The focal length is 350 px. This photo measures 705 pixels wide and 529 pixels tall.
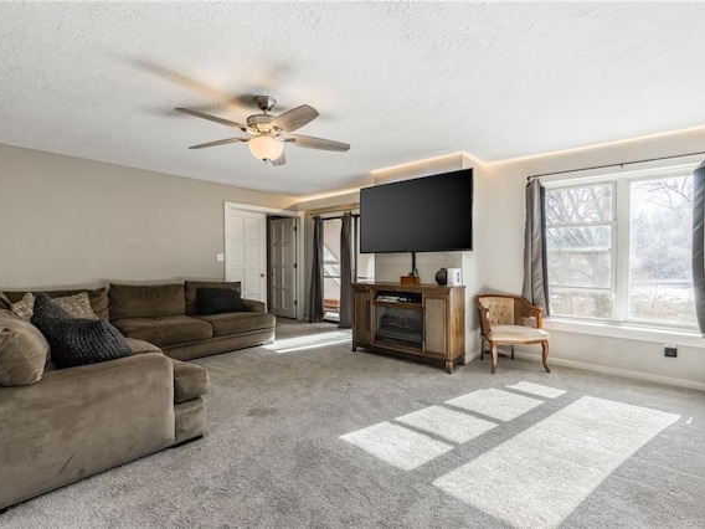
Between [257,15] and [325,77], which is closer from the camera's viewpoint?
[257,15]

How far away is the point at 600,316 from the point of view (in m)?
3.89

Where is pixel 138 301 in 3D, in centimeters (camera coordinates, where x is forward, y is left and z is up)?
(432, 263, -45)

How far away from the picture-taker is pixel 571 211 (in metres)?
4.07

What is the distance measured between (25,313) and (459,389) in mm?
4105

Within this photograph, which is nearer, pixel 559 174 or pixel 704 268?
pixel 704 268

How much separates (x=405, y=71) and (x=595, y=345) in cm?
346

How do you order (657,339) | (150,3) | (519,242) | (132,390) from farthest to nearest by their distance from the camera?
(519,242) > (657,339) > (132,390) > (150,3)

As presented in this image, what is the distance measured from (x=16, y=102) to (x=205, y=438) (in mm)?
2927

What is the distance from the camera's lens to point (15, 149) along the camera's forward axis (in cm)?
375

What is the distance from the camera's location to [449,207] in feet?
13.1

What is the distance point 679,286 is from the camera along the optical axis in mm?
3466

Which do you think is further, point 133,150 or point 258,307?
point 258,307

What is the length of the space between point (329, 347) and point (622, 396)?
10.4 ft

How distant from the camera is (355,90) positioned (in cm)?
255

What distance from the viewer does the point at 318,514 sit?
164cm

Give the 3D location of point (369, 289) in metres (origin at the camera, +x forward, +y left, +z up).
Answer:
(4.49, -0.21, -0.32)

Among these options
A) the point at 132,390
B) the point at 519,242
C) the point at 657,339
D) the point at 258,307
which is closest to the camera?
the point at 132,390

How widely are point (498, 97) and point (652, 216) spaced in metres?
2.29

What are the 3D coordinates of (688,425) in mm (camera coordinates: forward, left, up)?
(2552, -2408, -1154)

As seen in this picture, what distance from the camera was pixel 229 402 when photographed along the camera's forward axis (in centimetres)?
292

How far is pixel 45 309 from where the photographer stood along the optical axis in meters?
2.41

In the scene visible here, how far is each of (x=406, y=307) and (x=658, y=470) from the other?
98.3 inches
